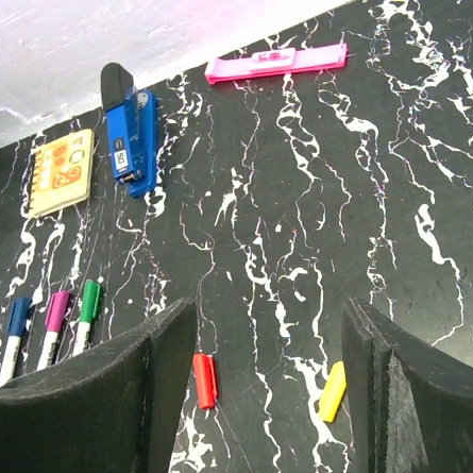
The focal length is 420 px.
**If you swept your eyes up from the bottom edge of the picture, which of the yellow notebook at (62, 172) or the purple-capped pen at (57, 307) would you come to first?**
The purple-capped pen

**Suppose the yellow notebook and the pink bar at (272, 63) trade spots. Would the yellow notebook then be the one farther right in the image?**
Yes

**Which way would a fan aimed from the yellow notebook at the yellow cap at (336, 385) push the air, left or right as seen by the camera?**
Right

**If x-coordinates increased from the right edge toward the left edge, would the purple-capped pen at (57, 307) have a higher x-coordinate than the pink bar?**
Yes

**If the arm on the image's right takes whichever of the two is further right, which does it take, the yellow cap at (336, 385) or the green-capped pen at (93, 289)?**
The yellow cap

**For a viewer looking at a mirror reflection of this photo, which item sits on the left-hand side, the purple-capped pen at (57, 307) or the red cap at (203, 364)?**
The red cap

